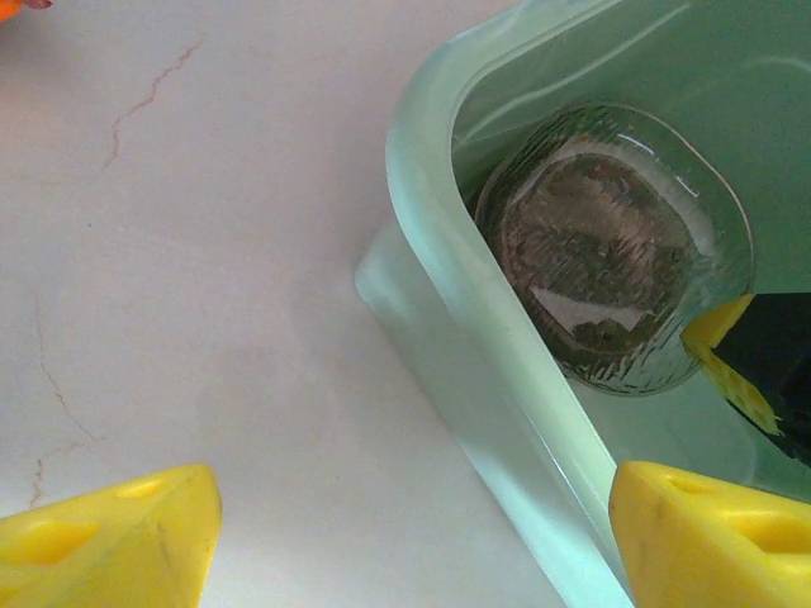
| range to the smooth mint plastic bin at x=719, y=69 from gripper tips | 288 mm |
